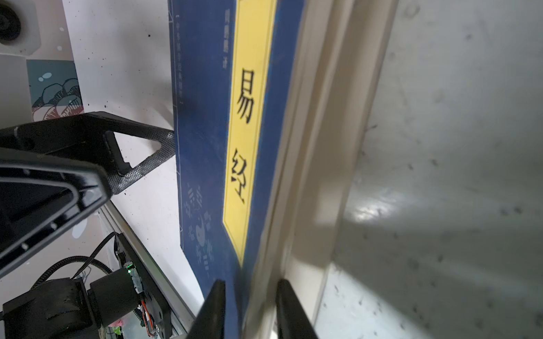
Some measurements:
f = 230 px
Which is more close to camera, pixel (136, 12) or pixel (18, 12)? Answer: Pixel (18, 12).
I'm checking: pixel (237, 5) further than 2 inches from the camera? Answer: Yes.
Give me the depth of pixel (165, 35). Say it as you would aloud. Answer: Six inches.
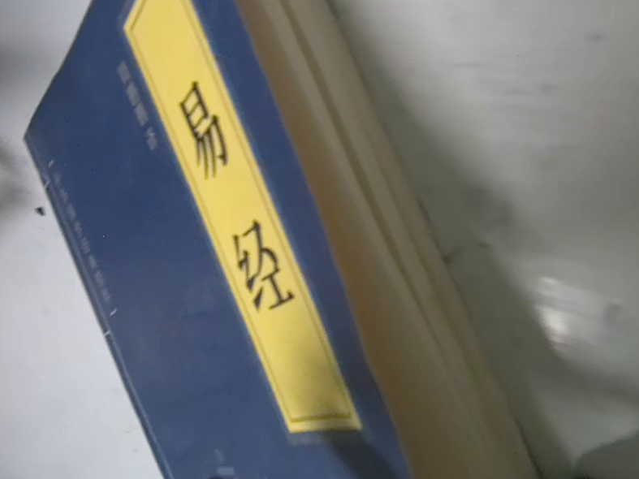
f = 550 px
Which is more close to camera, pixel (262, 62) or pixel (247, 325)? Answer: Pixel (262, 62).
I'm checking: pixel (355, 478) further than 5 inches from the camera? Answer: No.
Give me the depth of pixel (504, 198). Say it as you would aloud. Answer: Three inches.
